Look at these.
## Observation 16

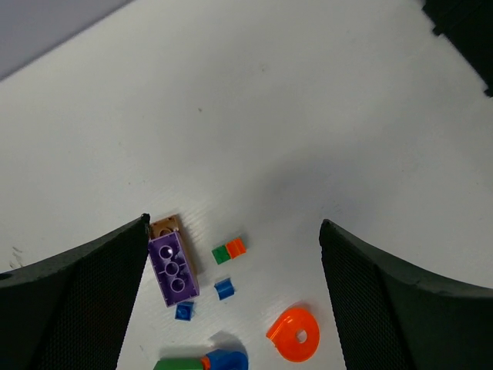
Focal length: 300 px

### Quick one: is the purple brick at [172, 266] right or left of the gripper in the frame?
left

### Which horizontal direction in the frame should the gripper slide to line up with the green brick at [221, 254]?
left

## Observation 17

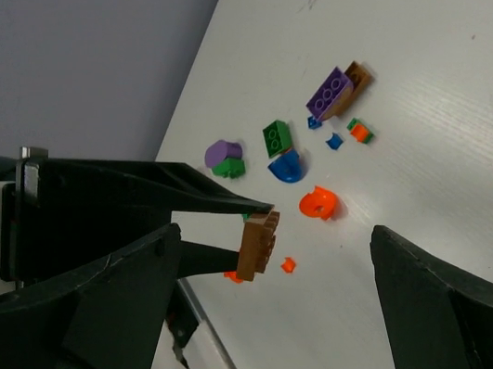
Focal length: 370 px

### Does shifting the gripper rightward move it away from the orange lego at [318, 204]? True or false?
false

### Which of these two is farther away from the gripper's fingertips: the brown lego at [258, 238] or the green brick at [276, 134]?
the green brick

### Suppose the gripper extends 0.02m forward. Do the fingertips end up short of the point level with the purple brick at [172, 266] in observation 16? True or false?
true

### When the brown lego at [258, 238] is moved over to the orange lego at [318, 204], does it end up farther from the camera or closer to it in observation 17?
farther

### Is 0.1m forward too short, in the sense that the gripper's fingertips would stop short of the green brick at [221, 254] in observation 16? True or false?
false

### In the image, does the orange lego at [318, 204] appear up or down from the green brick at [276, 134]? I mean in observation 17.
down

